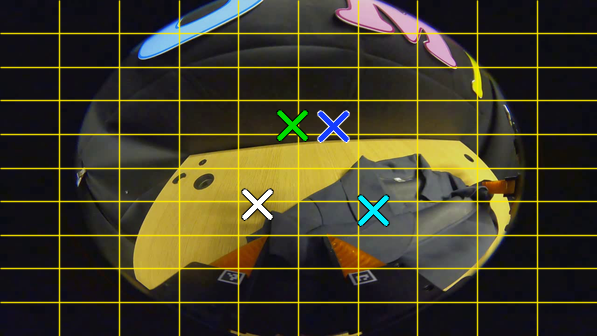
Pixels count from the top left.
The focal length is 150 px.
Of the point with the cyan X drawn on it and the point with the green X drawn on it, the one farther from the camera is the point with the green X drawn on it.
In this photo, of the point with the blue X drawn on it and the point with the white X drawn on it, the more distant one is the point with the blue X drawn on it.
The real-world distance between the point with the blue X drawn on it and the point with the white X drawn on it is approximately 246 mm.
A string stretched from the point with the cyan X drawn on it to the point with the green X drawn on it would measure 246 mm.
